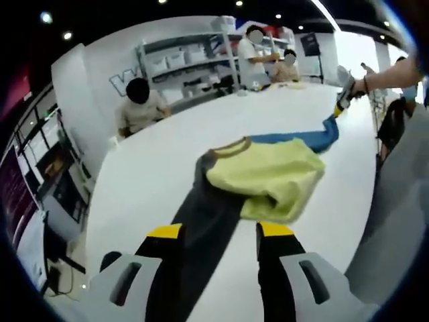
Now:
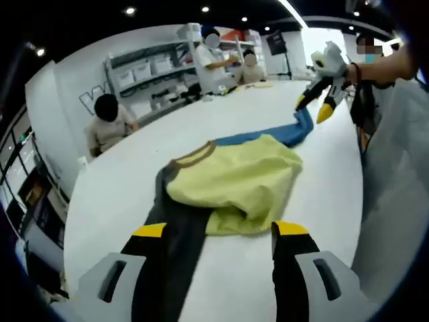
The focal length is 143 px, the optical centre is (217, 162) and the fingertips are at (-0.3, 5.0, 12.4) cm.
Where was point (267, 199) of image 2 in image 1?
[294, 194]
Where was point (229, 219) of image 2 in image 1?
[260, 206]
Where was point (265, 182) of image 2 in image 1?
[294, 179]
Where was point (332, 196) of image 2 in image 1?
[345, 201]
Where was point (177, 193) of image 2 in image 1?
[217, 180]
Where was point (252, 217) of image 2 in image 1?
[280, 207]
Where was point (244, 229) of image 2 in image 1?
[272, 216]
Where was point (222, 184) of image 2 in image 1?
[259, 177]
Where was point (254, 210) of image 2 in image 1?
[283, 201]
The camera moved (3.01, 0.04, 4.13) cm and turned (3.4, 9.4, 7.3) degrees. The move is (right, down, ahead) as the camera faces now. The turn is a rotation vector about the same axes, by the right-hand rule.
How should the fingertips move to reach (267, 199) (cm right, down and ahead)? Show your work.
Match in image 1: (294, 194)
Lens distortion: too large to triangulate
Estimated depth ≈ 17.6 cm
Right of the camera ≈ 6.5 cm
Down from the camera ≈ 4.9 cm
Offset = (right, down, depth) - fingertips = (6.5, 4.9, 17.6) - (-0.3, 5.0, 12.4) = (6.8, -0.1, 5.2) cm
Between the fingers? no
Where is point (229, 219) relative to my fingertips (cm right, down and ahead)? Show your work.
Match in image 1: (260, 206)
Lens distortion: too large to triangulate
Estimated depth ≈ 19.9 cm
Right of the camera ≈ 1.7 cm
Down from the camera ≈ 8.4 cm
Offset = (right, down, depth) - fingertips = (1.7, 8.4, 19.9) - (-0.3, 5.0, 12.4) = (2.0, 3.4, 7.5) cm
Between the fingers? no
